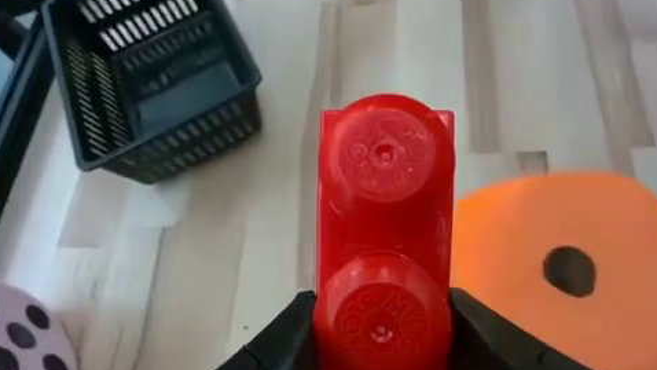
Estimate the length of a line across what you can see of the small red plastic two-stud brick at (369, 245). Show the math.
Real size ~ 2.7 cm
Edge pixels: (317, 245), (449, 247)
Apparent size = sqrt((449 - 317)**2 + (247 - 245)**2) = 132 px
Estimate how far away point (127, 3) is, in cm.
32.0
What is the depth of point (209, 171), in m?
0.291
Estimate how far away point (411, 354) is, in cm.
8.1
